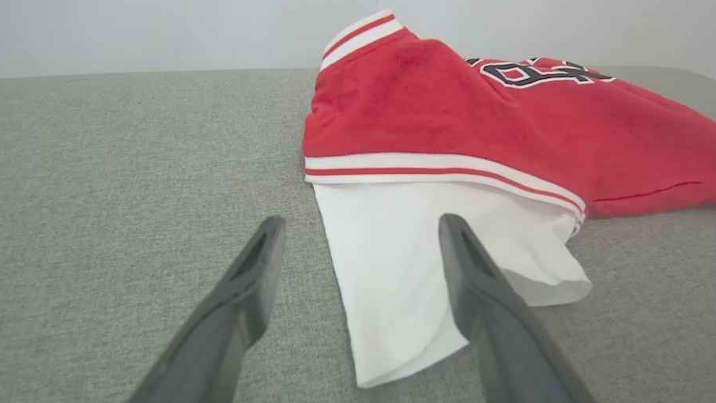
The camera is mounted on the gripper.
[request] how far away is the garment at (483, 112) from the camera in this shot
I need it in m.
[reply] 0.237 metres.
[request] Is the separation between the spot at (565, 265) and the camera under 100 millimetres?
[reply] Nope.
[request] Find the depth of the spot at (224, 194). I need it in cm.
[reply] 21.7 centimetres.
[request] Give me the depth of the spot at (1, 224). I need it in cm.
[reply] 19.0 centimetres.
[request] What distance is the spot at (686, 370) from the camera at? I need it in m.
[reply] 0.167 metres.
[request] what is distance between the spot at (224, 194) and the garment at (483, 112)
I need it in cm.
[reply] 16.3 centimetres.
